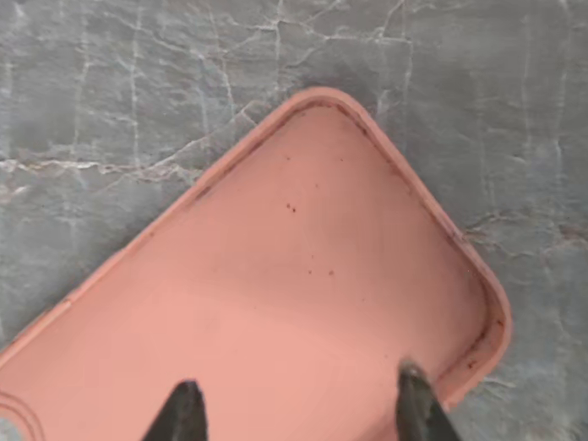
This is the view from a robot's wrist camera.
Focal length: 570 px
The distance between the camera and the pink case at (254, 288) comes out to 15 cm.
By my estimate, the point at (331, 112) is 14 cm from the camera.
Measured from the camera, the point at (363, 281) is 14 cm away.
The distance between the camera and the point at (499, 395) comes out to 15 cm.
